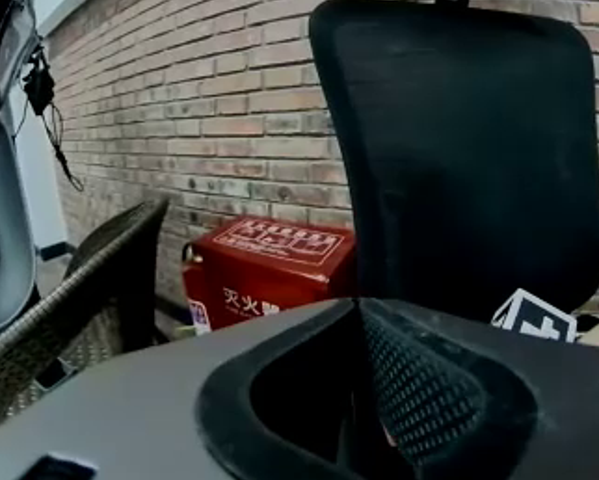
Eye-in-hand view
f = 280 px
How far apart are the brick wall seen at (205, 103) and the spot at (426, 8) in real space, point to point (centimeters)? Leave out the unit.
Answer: 67.4
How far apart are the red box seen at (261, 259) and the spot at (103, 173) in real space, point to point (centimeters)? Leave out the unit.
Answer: 114.1
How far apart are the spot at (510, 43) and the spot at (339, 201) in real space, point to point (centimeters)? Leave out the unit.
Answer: 50.9
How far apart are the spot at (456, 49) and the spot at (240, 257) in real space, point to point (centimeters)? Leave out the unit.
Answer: 58.8
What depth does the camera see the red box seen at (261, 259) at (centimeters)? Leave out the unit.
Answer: 61.7
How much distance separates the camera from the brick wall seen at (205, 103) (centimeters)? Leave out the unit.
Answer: 77.3
